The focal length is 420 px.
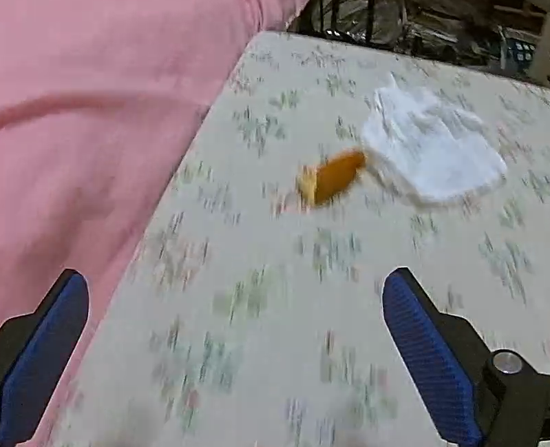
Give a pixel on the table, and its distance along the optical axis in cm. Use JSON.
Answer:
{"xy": [374, 334], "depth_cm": 22.2}

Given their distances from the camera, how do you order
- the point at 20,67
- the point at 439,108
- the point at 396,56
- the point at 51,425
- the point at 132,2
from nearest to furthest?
the point at 51,425
the point at 20,67
the point at 439,108
the point at 132,2
the point at 396,56

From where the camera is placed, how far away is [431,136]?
317mm

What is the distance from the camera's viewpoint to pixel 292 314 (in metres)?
0.225

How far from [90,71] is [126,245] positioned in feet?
0.454

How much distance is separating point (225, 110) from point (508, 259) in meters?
0.250

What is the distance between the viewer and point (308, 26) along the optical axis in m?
1.398

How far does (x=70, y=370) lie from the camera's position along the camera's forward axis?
0.187m

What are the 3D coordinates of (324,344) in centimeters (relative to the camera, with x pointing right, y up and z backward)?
(2.6, -6.3, -21.5)

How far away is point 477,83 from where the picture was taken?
0.430 metres

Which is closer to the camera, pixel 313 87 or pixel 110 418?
pixel 110 418

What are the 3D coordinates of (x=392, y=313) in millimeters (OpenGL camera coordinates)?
(33, -26, -116)

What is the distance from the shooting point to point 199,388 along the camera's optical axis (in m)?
0.190

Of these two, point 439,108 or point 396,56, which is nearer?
point 439,108

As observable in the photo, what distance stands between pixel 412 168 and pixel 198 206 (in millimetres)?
154

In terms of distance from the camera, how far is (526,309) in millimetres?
238

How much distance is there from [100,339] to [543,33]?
1538 millimetres

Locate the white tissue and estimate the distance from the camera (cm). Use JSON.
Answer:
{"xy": [433, 155], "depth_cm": 30.9}

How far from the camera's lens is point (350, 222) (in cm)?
27.6
